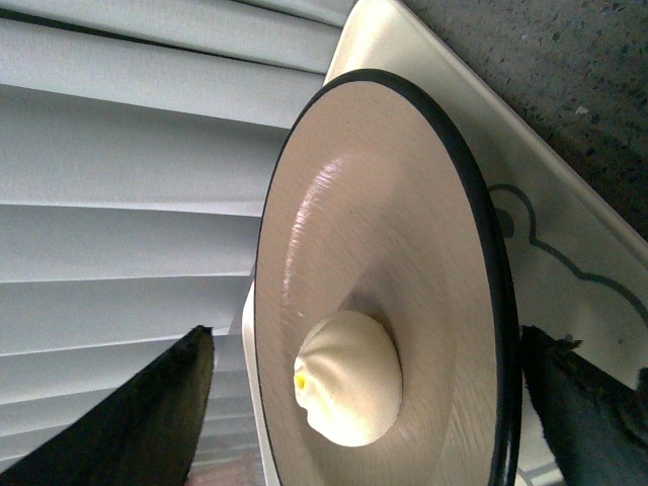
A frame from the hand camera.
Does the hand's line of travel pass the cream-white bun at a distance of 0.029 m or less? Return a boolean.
false
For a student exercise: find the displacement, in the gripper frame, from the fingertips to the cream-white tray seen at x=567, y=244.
I'd say 0.069 m to the right, 0.008 m up and 0.034 m forward.
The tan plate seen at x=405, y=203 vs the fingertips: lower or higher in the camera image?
The tan plate seen at x=405, y=203 is higher in the camera image.
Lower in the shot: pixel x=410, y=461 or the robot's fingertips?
Pixel x=410, y=461 is lower in the shot.
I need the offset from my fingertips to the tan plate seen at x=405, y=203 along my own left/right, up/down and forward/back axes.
To get to the tan plate: 0.025 m to the right, 0.003 m up and 0.077 m forward.
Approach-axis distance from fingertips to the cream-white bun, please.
Looks like 0.038 m.
